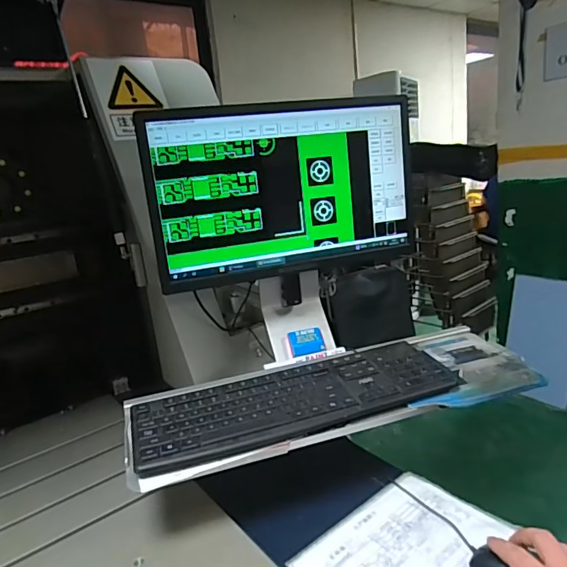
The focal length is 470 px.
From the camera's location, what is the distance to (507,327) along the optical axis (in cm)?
251.0

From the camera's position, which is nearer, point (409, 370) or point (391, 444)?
point (409, 370)

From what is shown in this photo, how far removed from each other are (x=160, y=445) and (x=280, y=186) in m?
0.412

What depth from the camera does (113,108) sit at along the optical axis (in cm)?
100.1

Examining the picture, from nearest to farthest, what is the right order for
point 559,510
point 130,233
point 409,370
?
point 409,370 < point 130,233 < point 559,510

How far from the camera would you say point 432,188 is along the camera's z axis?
2636mm

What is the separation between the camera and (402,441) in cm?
212.3

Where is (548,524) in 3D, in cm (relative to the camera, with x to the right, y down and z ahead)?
(89.4, 81.2, 157.8)

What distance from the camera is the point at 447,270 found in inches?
103.88

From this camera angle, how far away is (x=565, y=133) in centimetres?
209.0

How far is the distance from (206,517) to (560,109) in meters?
2.263

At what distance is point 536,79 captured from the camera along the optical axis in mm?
2119

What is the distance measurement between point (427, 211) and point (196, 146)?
7.172 feet

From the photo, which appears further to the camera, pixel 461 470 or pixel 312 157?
pixel 461 470

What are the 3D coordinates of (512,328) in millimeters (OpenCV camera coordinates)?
(1216, 238, 2489)

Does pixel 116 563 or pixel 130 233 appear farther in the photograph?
pixel 130 233

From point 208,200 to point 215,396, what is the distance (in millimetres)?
288

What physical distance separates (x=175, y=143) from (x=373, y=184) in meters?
0.328

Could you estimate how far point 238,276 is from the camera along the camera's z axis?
2.450 feet

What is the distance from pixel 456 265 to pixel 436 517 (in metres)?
2.259

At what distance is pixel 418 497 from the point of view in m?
0.601

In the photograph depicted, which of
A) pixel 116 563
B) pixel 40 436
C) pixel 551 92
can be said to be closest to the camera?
pixel 116 563

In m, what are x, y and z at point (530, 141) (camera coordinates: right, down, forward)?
(1.165, -0.671, 2.206)
